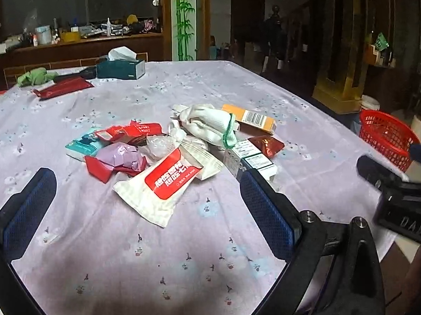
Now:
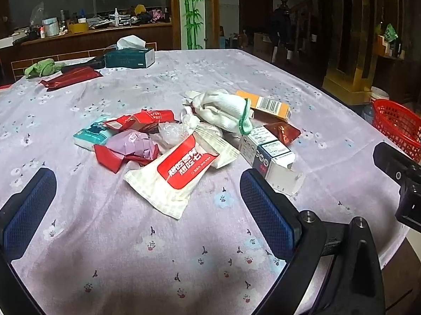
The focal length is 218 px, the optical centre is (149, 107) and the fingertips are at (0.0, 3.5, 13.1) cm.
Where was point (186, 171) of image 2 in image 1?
[171, 182]
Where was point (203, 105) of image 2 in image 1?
[190, 119]
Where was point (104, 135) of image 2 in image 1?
[94, 146]
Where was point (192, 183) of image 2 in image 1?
[177, 194]
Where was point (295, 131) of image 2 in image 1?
[279, 144]
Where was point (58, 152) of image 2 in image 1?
[50, 162]
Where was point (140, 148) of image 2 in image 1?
[129, 160]
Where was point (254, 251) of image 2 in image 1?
[236, 258]
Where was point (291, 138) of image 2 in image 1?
[275, 151]
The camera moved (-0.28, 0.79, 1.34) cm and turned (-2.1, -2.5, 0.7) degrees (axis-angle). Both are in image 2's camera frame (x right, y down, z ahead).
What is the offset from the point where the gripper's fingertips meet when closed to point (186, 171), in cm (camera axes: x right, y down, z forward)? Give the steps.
Same point in image 1: (171, 182)
Lens distortion: small
With the camera's turn undone = (171, 182) rotated by (2.1, 2.5, -0.7) degrees = (181, 173)
Disparity in x = 181 − 186 = -5 px, too small to triangulate
Depth ≈ 21.3 cm
Right of the camera ≈ 3.8 cm
Down from the camera ≈ 6.6 cm
From the fingertips = (right, down, depth) − fingertips = (3.8, 6.6, 21.3) − (0.0, 3.5, 13.1) = (3.8, 3.1, 8.2) cm
Would closing now pinch that exact spot? no
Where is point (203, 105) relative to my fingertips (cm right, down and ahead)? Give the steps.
Same point in image 1: (190, 119)
Lens distortion: small
With the camera's turn undone = (190, 119) rotated by (2.1, 2.5, -0.7) degrees = (200, 111)
Disparity in y = 111 − 105 = 6 px, too small to triangulate
Depth ≈ 28.9 cm
Right of the camera ≈ 7.4 cm
Down from the camera ≈ -0.2 cm
From the fingertips = (right, down, depth) − fingertips = (7.4, -0.2, 28.9) − (0.0, 3.5, 13.1) = (7.4, -3.7, 15.8) cm
Would closing now pinch that exact spot? no
